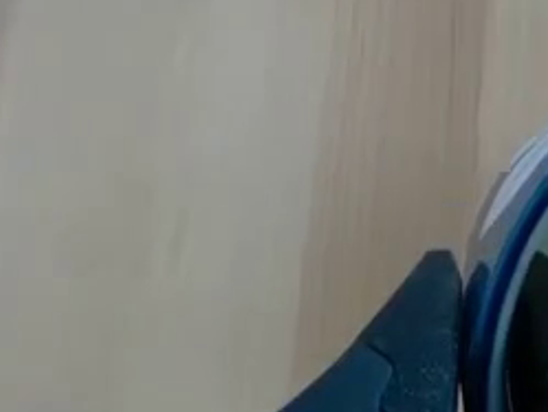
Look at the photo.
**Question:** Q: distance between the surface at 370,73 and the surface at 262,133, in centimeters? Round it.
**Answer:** Approx. 4 centimeters

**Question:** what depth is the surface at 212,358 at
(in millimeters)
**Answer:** Approx. 208 millimeters

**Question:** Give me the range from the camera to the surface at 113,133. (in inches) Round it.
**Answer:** Approx. 9 inches

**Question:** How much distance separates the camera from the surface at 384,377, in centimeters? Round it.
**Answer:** Approx. 7 centimeters

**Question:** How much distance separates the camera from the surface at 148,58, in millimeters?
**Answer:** Approx. 217 millimeters

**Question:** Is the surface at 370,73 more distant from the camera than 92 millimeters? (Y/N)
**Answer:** Y

